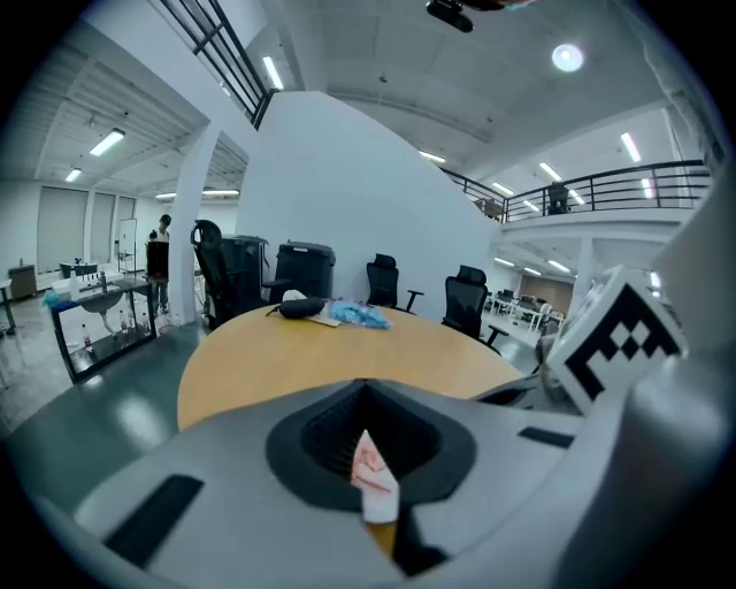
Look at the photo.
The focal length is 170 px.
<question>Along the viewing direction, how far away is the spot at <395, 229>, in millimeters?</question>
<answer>About 2222 mm.</answer>
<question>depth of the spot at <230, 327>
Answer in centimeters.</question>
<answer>44.3 cm.</answer>
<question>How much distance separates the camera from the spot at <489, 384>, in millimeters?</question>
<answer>The spot at <489, 384> sits about 380 mm away.</answer>
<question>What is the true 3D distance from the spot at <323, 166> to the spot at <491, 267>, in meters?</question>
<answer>Straight line: 5.688 m.</answer>
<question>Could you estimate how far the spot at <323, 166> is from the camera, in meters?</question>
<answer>Approximately 1.967 m.</answer>
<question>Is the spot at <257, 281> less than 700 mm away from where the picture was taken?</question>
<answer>no</answer>
